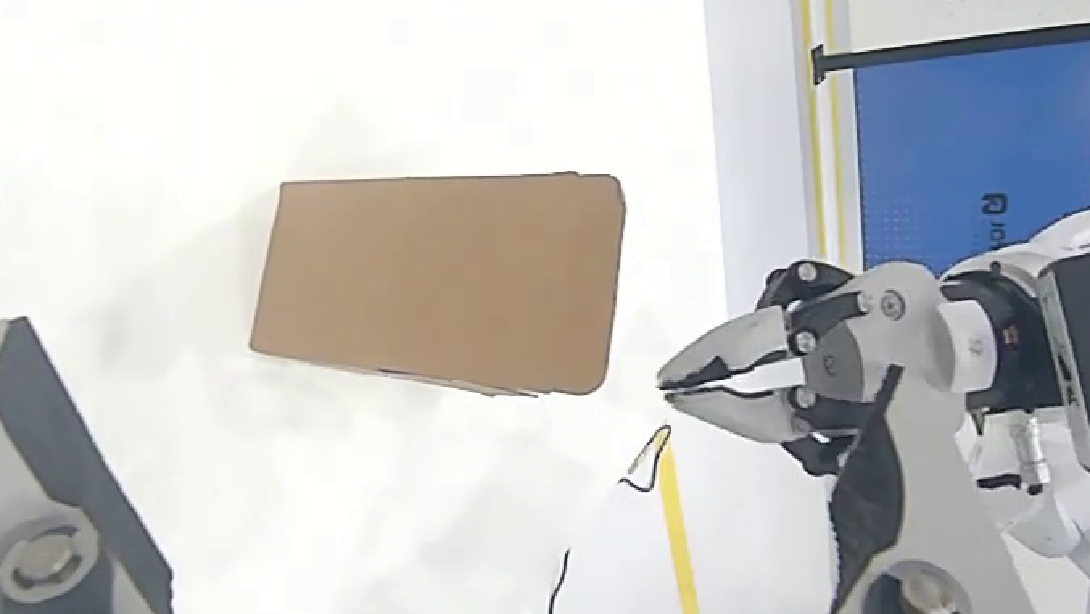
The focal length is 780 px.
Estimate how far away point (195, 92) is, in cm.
32.0
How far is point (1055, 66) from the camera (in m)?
2.550
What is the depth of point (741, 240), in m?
2.584
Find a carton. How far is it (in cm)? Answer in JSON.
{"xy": [435, 281], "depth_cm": 29.9}
